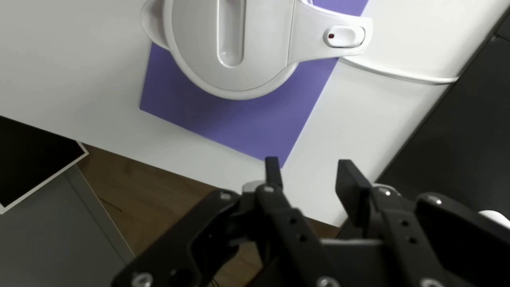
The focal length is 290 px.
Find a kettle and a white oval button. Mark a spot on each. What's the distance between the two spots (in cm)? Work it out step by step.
Kettle: pixel (255, 44), depth ≈ 24.2 cm
White oval button: pixel (346, 36), depth ≈ 24.2 cm
Difference in the image plane ≈ 7.6 cm
Depth difference = 24.2 - 24.2 = 0.0 cm
Distance = √(difference in the image plane² + depth difference²) = √(7.6² + 0.0²) = 7.6 cm
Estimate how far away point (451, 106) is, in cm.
40.3
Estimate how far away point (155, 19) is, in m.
0.254
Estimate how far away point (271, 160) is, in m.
0.162
